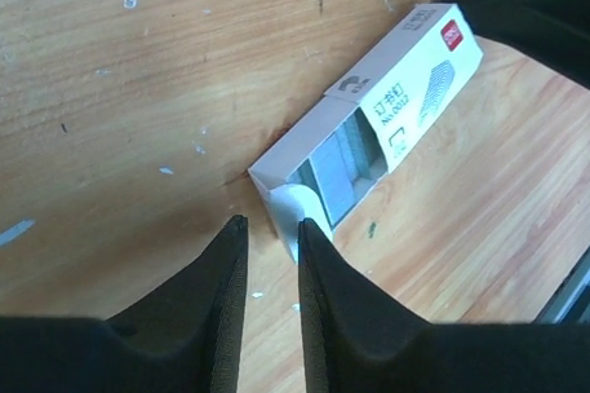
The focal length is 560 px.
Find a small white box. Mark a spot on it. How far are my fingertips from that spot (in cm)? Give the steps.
Where the fingertips would meet: pixel (270, 226), depth ≈ 14.9 cm
Small white box: pixel (349, 144), depth ≈ 16.1 cm
Ahead = object depth - fingertip depth = 16.1 - 14.9 = 1.2 cm
Right of the fingertips ≈ 2.3 cm
Down from the fingertips ≈ -2.2 cm
Total distance = sqrt(ahead^2 + right^2 + down^2) = sqrt(1.2^2 + 2.3^2 + (-2.2)^2) = 3.4 cm
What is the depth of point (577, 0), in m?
0.17
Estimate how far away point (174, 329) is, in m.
0.07
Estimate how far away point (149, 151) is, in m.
0.13
